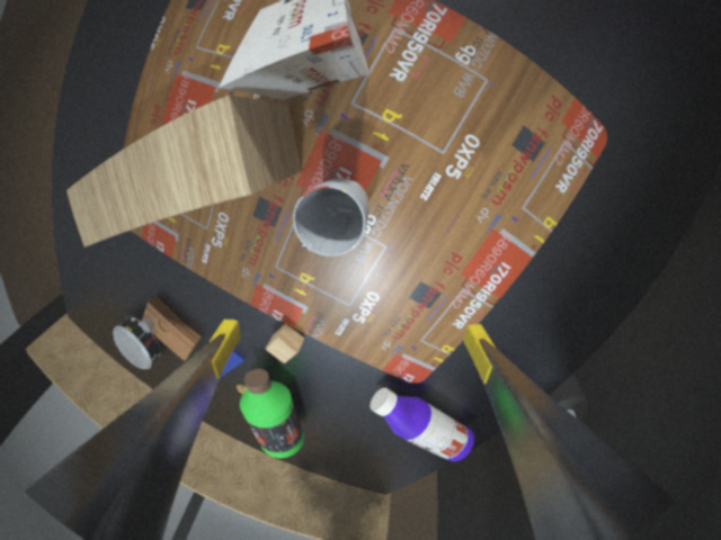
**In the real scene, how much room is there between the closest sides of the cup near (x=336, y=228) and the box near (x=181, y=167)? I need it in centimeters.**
2.1

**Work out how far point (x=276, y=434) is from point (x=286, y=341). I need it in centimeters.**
13.8

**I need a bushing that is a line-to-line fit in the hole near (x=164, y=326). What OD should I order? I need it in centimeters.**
2.2

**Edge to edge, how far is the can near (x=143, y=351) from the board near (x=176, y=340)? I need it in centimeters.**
2.0

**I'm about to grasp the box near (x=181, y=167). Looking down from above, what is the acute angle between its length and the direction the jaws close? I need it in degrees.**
12

